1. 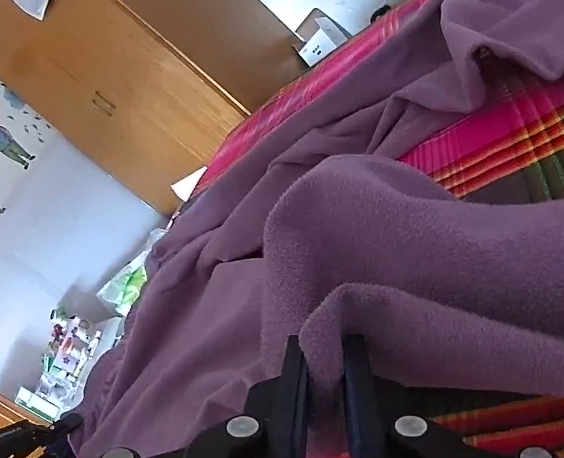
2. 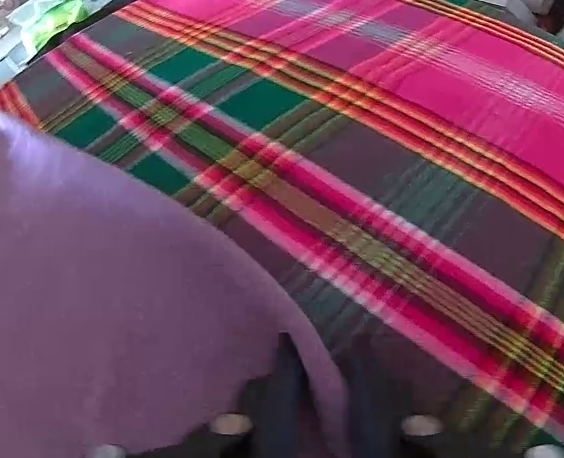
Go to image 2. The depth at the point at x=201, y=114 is twenty-one centimetres.
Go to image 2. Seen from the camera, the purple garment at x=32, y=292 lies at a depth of fifteen centimetres.
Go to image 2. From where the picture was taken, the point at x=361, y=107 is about twenty centimetres away.
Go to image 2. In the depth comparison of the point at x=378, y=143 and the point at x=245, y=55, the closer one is the point at x=378, y=143.
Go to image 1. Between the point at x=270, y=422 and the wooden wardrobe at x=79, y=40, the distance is one hundred forty-seven centimetres.
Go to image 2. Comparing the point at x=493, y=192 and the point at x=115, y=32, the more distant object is the point at x=115, y=32.
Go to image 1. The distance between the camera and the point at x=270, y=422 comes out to nine centimetres.
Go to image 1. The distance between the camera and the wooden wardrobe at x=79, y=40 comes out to one hundred seventeen centimetres.
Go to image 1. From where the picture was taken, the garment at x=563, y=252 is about ten centimetres away.
